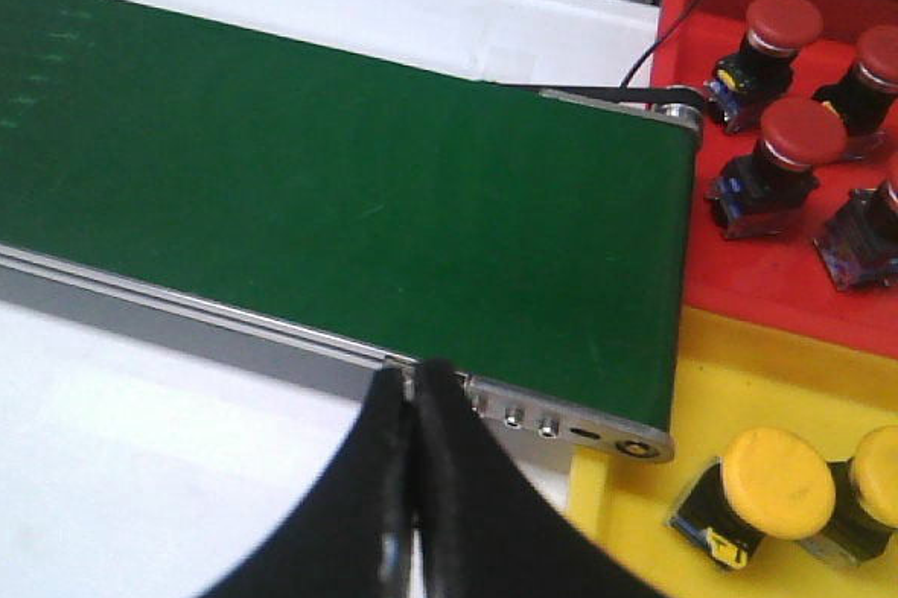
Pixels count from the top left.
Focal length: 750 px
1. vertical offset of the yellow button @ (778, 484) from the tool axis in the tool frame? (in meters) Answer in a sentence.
The gripper's vertical error to the yellow button @ (778, 484), expressed in its own frame, is 0.106 m down.
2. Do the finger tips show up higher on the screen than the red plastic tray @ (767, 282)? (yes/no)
No.
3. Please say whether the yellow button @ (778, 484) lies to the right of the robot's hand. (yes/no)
Yes
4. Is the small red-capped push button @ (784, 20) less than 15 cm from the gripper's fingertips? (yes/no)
No
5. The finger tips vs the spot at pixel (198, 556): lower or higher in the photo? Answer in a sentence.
In the photo, the finger tips appear higher than the spot at pixel (198, 556).
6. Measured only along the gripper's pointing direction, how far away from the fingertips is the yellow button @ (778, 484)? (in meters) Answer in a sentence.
For the fingertips to be even with the yellow button @ (778, 484), the arm must advance 0.115 m.
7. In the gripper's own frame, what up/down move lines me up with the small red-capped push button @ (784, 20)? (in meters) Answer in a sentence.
The gripper's vertical error to the small red-capped push button @ (784, 20), expressed in its own frame, is 0.031 m up.
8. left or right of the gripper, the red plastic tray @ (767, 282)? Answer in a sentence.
The red plastic tray @ (767, 282) is positioned to the gripper's right.
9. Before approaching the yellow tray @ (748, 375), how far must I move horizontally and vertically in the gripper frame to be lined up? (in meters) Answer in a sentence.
Aligning the claw with the yellow tray @ (748, 375) in the tool frame takes 0.160 m right and 0.126 m down.
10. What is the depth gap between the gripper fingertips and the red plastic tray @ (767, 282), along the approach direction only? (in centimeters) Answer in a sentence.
The approach depth from the fingertips to the red plastic tray @ (767, 282) is about 25.8 cm.
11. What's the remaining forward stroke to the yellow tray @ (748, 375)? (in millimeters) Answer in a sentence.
To be level with the yellow tray @ (748, 375), the gripper must still advance 217 mm.
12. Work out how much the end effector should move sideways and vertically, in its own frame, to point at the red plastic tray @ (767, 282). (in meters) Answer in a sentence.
Aligning the claw with the red plastic tray @ (767, 282) in the gripper frame takes 0.182 m right and 0.096 m down.
